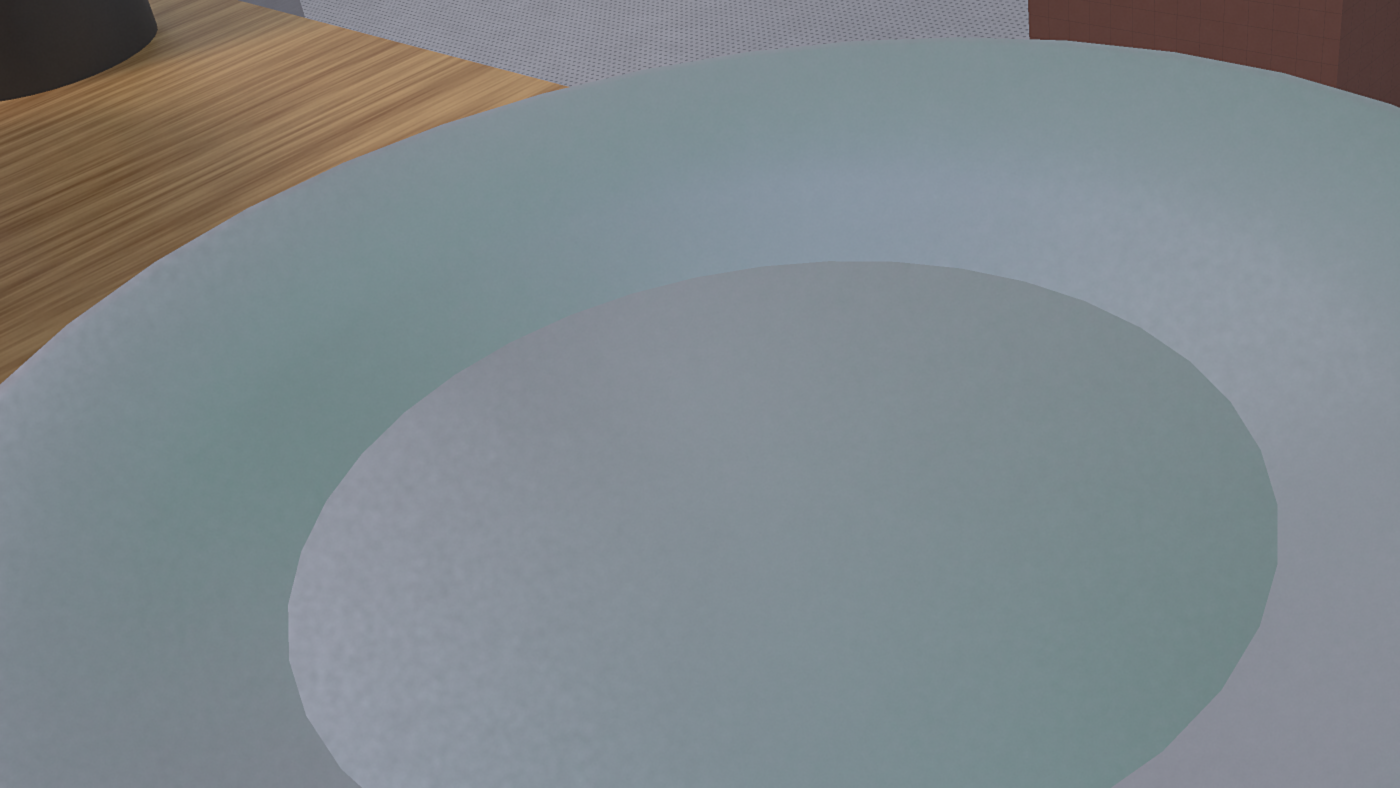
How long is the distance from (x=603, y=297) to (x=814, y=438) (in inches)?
2.14

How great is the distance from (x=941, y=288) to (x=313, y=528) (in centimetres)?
9.8

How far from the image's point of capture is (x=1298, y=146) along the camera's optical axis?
0.735 feet

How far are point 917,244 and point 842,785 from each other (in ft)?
0.356

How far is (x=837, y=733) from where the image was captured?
16.3cm

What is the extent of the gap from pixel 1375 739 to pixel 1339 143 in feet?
0.349

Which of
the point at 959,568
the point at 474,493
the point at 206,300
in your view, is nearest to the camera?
the point at 959,568

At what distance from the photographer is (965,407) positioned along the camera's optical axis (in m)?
0.208

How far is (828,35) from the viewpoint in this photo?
2.821 m

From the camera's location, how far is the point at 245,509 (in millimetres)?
208

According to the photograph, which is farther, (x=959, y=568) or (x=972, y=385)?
(x=972, y=385)

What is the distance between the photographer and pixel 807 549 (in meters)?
0.188

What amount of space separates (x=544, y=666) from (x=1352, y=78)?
49.51 inches

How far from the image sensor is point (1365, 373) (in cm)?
19.1

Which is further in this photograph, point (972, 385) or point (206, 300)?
point (206, 300)

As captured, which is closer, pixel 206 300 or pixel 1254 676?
pixel 1254 676

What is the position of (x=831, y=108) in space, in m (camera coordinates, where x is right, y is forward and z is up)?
(0.022, 0.264, 0.048)

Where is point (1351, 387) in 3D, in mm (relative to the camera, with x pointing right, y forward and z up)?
(80, 191, 1)

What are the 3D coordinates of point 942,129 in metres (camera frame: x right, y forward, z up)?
(0.040, 0.255, 0.043)

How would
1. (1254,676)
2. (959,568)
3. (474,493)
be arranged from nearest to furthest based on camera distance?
(1254,676), (959,568), (474,493)

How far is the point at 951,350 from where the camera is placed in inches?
8.64

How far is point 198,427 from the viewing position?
0.218m

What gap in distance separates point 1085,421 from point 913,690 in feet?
0.171
